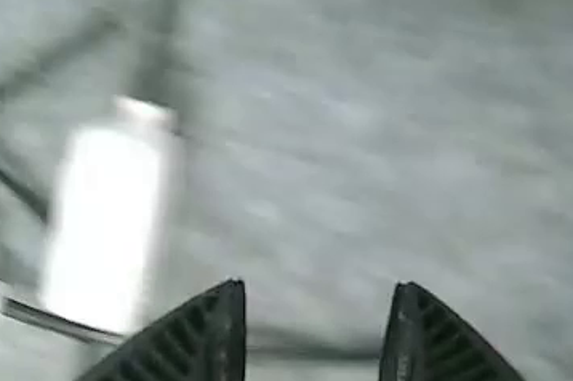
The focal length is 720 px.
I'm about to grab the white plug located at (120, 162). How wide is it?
28 millimetres
